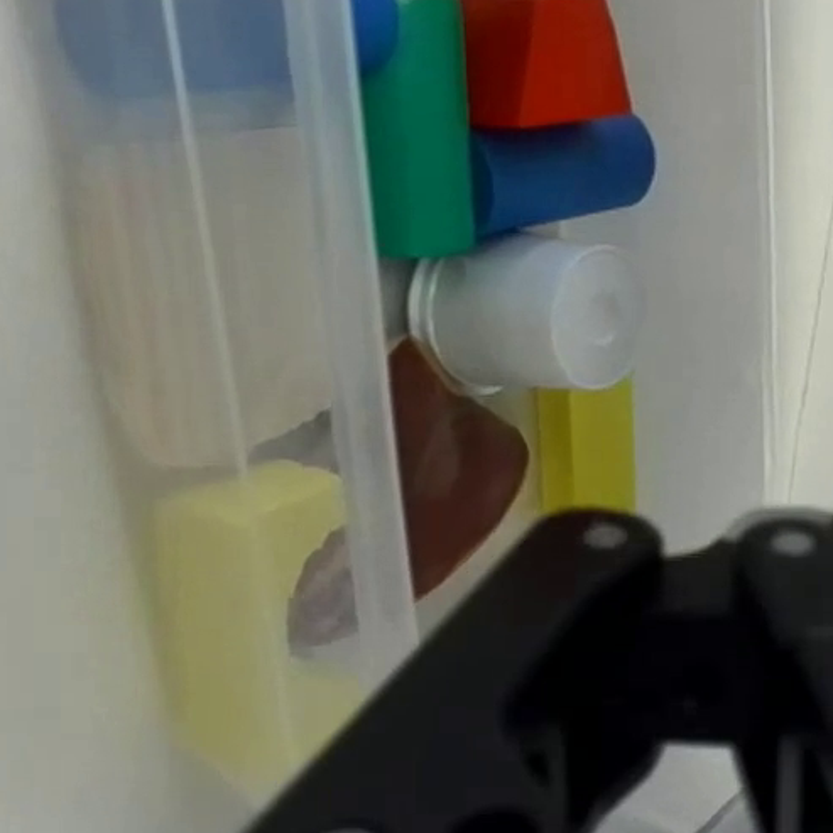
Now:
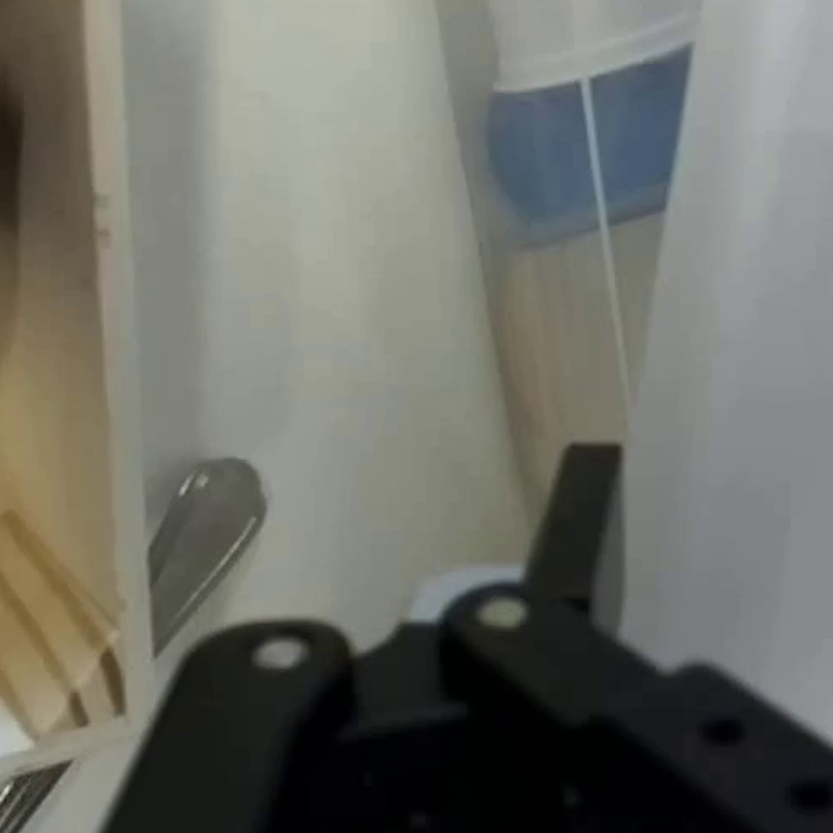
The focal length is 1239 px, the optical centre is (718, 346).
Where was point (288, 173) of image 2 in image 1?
out of view
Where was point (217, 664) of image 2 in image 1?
on the gripper
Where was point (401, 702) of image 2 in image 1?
on the gripper
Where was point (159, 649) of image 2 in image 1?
out of view
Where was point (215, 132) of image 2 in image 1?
out of view
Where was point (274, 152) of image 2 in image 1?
out of view
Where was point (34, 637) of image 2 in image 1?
out of view
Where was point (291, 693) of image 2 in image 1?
on the gripper
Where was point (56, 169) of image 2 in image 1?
out of view
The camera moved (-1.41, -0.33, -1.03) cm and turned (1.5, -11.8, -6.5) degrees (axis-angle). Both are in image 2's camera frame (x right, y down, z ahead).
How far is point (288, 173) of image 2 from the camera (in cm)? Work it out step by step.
Same point in image 1: out of view, so can't triangulate
Estimated depth ≈ 25.3 cm
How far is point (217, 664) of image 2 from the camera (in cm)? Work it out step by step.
Same point in image 1: it moves with the camera, so can't triangulate
Estimated depth ≈ 10.5 cm
